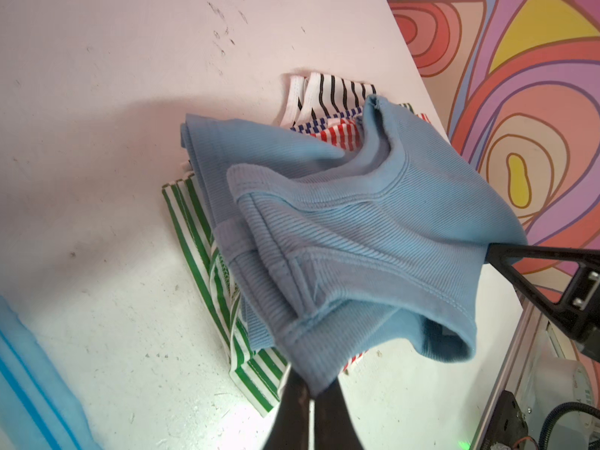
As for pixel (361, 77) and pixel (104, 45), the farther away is pixel (361, 77).
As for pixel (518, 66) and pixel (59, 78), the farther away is pixel (518, 66).
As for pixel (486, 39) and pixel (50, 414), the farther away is pixel (486, 39).
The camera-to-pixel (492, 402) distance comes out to 34.8 cm.
